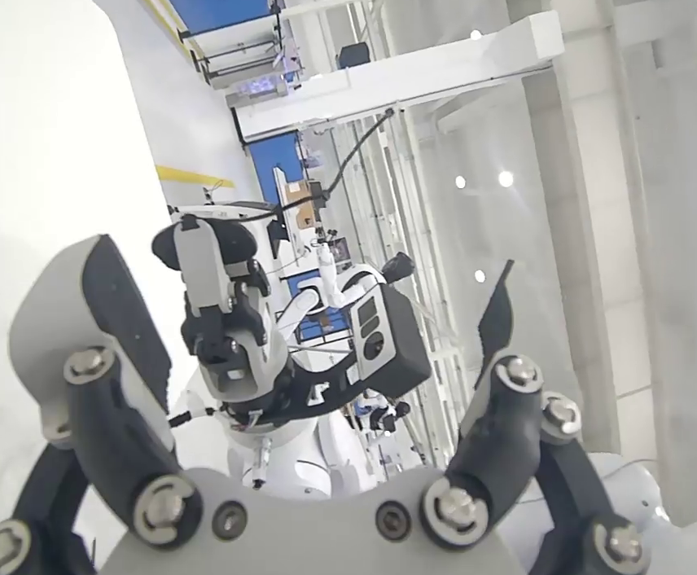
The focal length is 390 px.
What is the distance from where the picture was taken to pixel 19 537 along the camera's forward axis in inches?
2.45

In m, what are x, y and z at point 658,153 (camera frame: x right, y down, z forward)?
(2.898, -1.244, 3.632)

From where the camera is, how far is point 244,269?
0.738ft

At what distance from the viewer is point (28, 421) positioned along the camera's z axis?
25.9 centimetres

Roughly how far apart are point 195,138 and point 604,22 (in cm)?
407.7

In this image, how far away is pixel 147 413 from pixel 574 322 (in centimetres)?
549.9

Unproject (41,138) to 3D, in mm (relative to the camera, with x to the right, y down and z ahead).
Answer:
(-299, -143, 333)

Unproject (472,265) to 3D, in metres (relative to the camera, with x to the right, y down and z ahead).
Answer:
(1.884, -0.351, 6.096)

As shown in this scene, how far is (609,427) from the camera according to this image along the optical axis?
4.73 meters

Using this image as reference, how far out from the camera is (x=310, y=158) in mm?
5454

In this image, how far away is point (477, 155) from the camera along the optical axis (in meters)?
5.28

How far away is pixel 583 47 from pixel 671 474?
183.56 inches

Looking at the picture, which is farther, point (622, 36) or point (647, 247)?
point (647, 247)

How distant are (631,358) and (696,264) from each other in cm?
124.0

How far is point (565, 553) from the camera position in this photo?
0.07 m

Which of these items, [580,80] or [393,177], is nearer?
[580,80]

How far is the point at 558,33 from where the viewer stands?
11.661 feet

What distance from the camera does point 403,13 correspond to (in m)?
4.93

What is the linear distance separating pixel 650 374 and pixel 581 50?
135.90 inches

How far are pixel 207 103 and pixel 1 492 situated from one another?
4573 mm

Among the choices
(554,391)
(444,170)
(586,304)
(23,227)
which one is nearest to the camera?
(554,391)

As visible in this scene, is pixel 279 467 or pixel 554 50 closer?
pixel 279 467

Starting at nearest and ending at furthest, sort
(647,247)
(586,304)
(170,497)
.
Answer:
(170,497) → (647,247) → (586,304)
